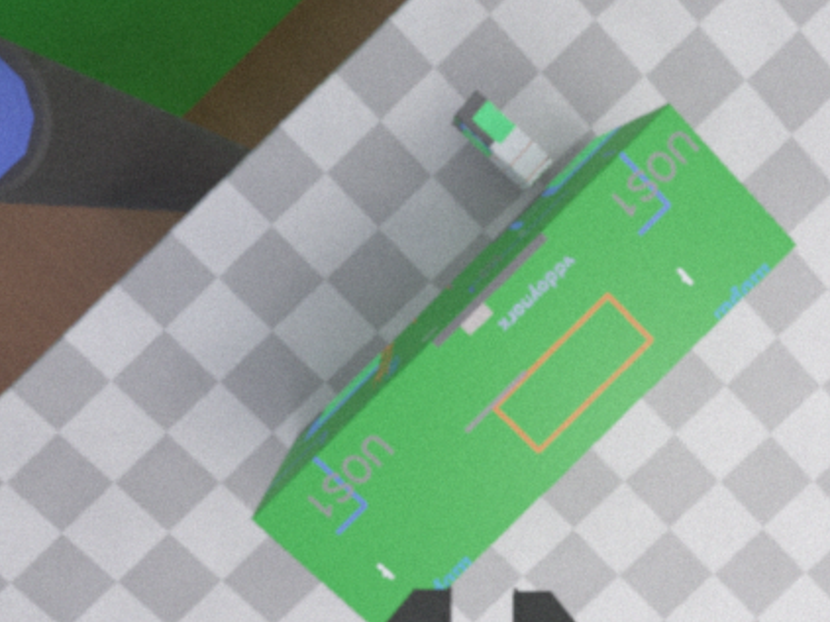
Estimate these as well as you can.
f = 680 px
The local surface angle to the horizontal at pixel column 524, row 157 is 0°.
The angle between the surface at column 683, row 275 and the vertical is 90°.
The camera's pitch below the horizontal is 83°.
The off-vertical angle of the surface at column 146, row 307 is 90°.
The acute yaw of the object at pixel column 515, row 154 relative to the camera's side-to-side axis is 41°.
